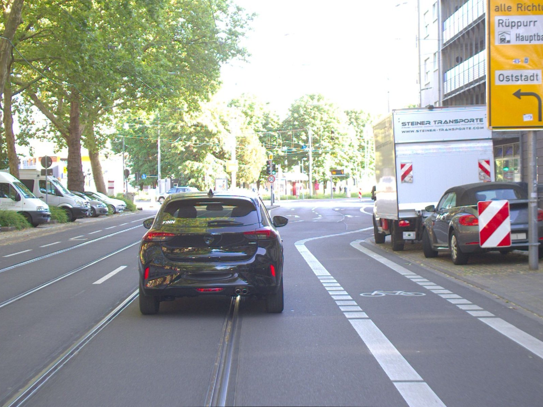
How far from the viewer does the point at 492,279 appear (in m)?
18.2

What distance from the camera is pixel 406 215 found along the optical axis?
25.4 meters

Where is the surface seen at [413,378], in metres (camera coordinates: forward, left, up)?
(9.23, -1.13, -1.38)

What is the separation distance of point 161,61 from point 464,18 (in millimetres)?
18532

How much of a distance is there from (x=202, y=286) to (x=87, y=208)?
150ft

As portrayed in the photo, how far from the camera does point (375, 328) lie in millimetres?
12304

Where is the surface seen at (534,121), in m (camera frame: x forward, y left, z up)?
(21.23, -4.81, 1.49)

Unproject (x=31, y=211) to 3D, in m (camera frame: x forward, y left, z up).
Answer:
(47.05, 9.73, -0.32)

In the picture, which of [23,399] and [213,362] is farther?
[213,362]

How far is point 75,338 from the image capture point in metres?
11.8

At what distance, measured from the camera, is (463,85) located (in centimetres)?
6095

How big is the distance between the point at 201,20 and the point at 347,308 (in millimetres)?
58874

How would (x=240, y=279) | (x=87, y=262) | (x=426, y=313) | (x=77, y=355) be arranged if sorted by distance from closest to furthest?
(x=77, y=355) → (x=240, y=279) → (x=426, y=313) → (x=87, y=262)

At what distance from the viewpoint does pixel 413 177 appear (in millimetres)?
25137

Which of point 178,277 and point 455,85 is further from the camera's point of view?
point 455,85

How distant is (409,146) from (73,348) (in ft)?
49.6

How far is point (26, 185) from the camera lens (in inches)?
1899

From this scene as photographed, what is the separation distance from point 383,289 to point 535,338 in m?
5.44

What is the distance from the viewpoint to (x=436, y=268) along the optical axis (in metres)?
21.2

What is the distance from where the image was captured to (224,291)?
12686 millimetres

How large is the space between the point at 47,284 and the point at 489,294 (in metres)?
7.12

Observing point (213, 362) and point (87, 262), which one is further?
point (87, 262)

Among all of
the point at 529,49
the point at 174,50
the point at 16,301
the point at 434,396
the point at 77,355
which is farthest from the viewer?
the point at 174,50
